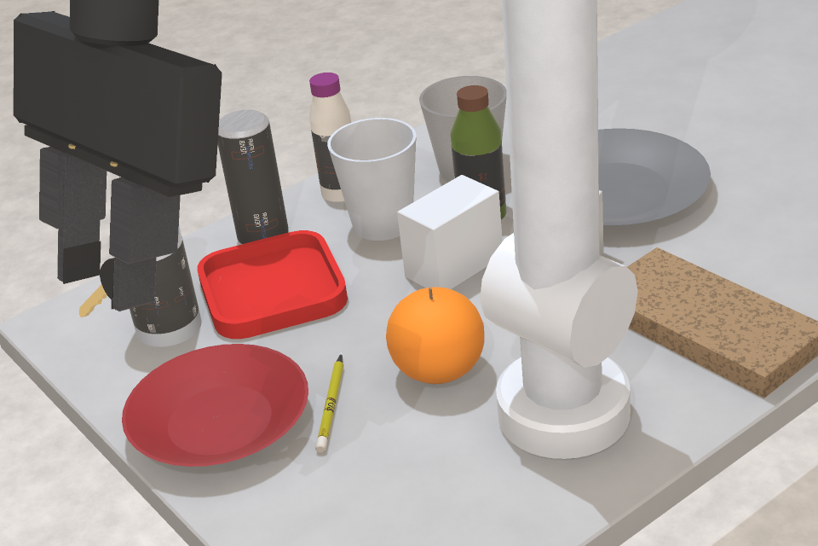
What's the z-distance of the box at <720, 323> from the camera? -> 1132 mm.
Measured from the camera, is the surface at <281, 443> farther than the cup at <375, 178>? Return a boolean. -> False
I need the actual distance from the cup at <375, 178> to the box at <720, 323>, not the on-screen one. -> 358 mm.
